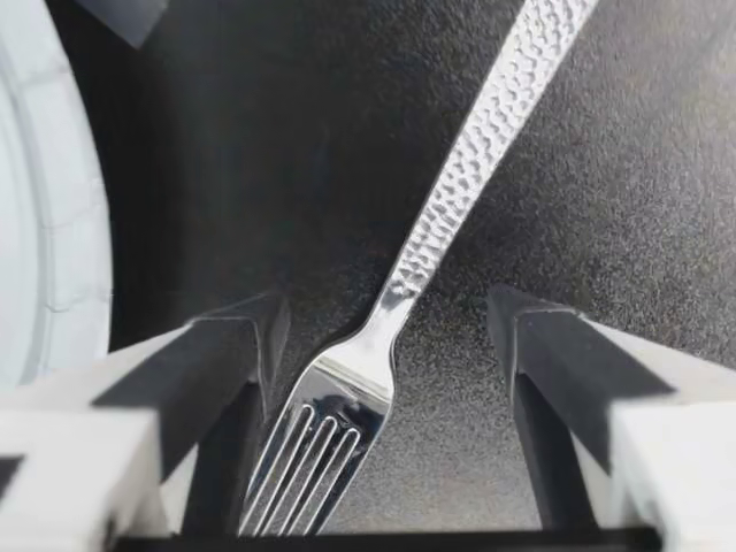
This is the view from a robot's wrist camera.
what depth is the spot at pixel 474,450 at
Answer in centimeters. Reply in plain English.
The estimated depth of the spot at pixel 474,450 from the camera is 19.1 centimeters.

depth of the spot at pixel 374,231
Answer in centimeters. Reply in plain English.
The spot at pixel 374,231 has a depth from the camera of 18.0 centimeters.

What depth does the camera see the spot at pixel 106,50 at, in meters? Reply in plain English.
The camera sees the spot at pixel 106,50 at a depth of 0.178 meters.

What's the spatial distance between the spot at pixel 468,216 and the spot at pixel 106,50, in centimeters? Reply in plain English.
Measured in 3D, the distance from the spot at pixel 468,216 to the spot at pixel 106,50 is 9.7 centimeters.

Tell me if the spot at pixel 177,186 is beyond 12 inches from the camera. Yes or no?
no

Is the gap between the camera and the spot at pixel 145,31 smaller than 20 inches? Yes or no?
yes

